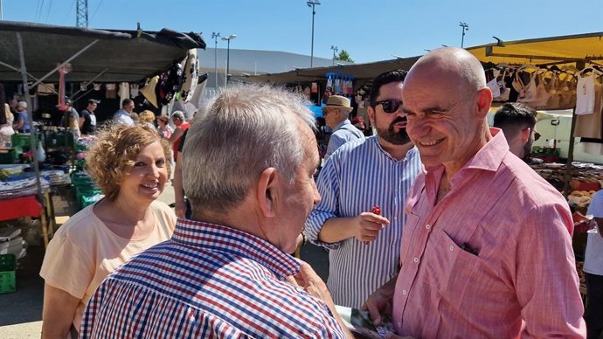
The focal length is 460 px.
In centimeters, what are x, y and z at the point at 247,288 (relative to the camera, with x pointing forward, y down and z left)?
(89, 23, 10)

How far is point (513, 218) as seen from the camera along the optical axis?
4.32 feet

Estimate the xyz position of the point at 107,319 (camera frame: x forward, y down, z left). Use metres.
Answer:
(1.03, 0.34, 0.44)

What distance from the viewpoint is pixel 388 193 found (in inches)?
95.8

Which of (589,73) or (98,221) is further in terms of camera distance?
(589,73)

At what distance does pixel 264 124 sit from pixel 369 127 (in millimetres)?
13590

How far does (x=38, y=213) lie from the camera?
5.14 meters

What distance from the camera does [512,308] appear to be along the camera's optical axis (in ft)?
4.50

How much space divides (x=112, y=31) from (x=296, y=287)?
4.61 meters

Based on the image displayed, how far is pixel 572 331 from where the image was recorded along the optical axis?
4.01 feet

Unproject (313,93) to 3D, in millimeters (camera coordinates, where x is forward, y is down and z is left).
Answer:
(14992, -2465, -385)

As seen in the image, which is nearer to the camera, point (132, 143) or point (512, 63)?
point (132, 143)

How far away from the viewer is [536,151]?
12.0 metres

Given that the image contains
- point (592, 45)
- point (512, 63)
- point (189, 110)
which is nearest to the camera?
point (592, 45)

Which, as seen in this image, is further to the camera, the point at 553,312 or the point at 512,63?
the point at 512,63

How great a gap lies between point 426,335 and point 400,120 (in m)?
1.31

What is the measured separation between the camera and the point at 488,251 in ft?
4.39

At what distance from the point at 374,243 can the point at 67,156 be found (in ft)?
23.6

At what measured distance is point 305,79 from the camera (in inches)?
618

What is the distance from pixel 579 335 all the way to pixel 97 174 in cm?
216

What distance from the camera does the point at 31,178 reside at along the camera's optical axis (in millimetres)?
5422

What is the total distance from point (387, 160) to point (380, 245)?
1.50ft

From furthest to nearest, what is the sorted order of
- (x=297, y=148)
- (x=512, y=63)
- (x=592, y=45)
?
(x=512, y=63)
(x=592, y=45)
(x=297, y=148)
